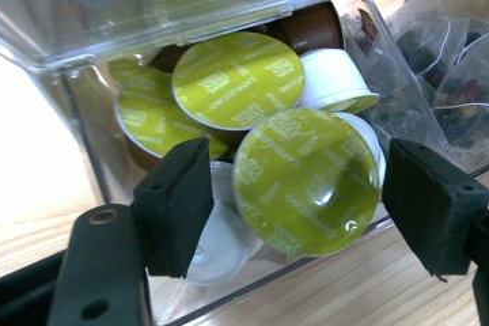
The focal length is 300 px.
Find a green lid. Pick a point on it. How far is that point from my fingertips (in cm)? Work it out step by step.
Where the fingertips would meet: at (292, 150), depth ≈ 10.8 cm
Green lid: at (306, 188), depth ≈ 10.2 cm
Forward = object depth − fingertip depth = 10.2 − 10.8 = -0.6 cm
Right of the fingertips ≈ 0.4 cm
Down from the fingertips ≈ 1.3 cm
Total distance = √(forward² + right² + down²) = √((-0.6)² + 0.4² + 1.3²) = 1.5 cm
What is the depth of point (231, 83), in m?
0.11
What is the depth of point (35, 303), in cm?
6.1
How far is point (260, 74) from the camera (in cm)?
11.8
